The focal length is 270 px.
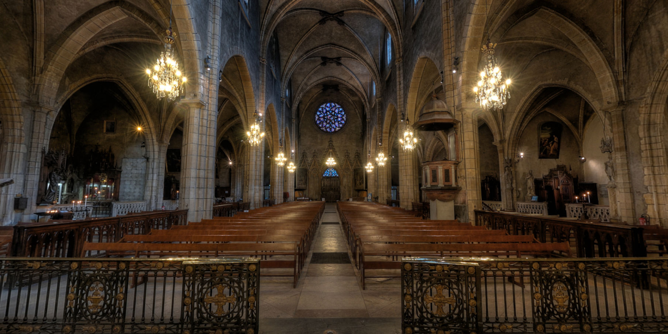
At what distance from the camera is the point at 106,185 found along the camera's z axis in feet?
60.3

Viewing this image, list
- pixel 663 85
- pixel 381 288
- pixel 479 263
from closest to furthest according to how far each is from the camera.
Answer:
pixel 479 263
pixel 381 288
pixel 663 85

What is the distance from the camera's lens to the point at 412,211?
12641 millimetres

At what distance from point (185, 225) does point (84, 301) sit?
13.8 ft

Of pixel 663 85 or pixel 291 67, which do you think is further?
pixel 291 67

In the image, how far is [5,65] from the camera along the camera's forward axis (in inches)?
378

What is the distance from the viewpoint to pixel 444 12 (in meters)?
9.59

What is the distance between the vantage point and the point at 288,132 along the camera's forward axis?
28328mm

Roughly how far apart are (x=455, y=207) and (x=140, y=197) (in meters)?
20.3

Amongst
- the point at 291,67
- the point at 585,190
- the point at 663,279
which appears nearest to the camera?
the point at 663,279

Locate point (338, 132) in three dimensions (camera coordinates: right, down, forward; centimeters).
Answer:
(54, -439, 3419)

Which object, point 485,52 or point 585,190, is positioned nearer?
point 485,52

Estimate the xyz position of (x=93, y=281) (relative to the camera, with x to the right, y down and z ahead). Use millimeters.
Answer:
(-2470, 1177, 2771)

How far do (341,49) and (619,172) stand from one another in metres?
20.9

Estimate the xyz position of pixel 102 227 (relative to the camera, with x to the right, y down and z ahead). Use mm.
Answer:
(-5398, 1400, 6289)

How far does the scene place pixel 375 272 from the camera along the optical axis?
520 cm

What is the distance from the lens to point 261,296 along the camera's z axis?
3.92m

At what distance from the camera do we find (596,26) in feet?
33.6

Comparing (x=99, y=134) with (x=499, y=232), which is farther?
(x=99, y=134)

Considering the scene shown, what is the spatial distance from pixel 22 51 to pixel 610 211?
77.8 feet

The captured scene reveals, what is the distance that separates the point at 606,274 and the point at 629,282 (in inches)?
16.2

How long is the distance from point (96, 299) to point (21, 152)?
1168cm

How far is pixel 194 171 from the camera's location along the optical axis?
8.65 m
